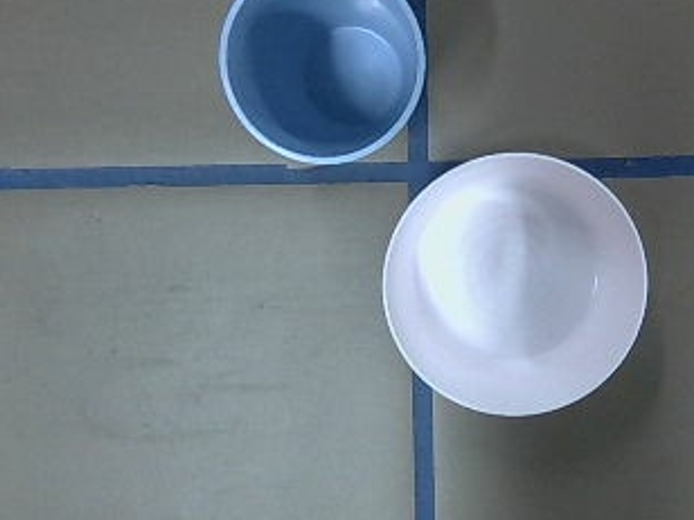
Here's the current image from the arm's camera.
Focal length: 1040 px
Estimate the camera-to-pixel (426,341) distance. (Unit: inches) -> 19.5 inches
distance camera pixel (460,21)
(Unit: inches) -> 19.6 inches
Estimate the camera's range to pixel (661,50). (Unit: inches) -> 19.2 inches
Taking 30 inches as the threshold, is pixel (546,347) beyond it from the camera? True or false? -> False
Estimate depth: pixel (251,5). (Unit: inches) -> 17.6 inches
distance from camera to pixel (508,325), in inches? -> 20.1 inches
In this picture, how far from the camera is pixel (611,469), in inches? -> 20.2 inches
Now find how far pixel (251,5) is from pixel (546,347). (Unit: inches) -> 8.4 inches
